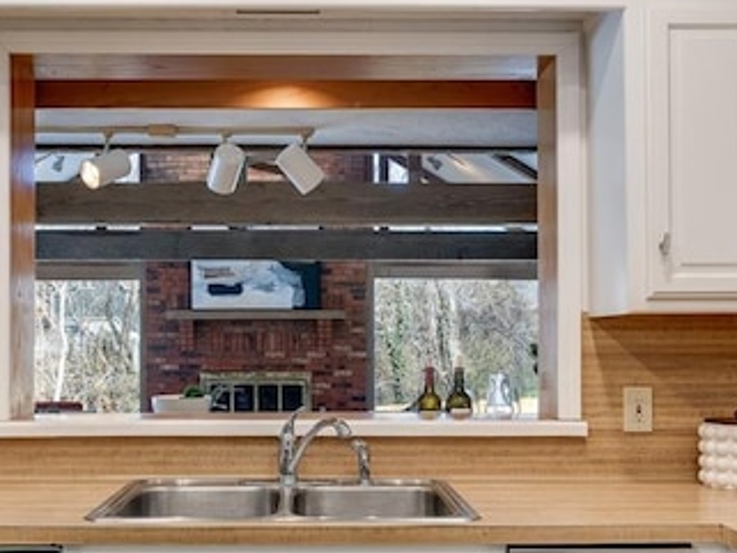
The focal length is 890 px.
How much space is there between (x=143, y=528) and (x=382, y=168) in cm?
693

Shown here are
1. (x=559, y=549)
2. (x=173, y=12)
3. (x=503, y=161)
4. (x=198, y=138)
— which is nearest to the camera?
(x=559, y=549)

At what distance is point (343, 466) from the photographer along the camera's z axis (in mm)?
2308

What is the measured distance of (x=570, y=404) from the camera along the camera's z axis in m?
2.36

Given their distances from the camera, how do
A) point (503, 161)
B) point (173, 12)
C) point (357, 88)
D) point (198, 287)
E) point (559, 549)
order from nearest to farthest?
point (559, 549) → point (173, 12) → point (357, 88) → point (503, 161) → point (198, 287)

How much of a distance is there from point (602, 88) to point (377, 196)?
13.8 ft

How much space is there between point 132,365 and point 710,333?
22.5 feet

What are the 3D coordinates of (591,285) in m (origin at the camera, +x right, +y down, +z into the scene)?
(0.58, 0.03, 2.37)

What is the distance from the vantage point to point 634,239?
2102mm

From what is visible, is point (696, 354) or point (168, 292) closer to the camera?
point (696, 354)

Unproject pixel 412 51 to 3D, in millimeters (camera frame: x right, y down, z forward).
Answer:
(112, -588, 2419)

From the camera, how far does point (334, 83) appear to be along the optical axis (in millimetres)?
3159

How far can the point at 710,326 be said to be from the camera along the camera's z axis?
239 centimetres

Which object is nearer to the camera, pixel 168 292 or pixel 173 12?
pixel 173 12

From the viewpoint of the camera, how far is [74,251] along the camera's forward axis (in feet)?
25.3

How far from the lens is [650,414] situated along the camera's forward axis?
2.36 meters

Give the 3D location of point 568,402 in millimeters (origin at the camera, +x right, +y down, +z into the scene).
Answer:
(525, 335, 2362)

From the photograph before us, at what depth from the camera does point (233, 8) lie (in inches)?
84.7

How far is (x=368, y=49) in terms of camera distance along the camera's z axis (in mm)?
2400

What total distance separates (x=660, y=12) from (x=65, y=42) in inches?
58.1

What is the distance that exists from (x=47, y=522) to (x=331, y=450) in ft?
2.66

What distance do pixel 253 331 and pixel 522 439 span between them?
647cm

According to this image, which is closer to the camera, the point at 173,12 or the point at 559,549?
the point at 559,549
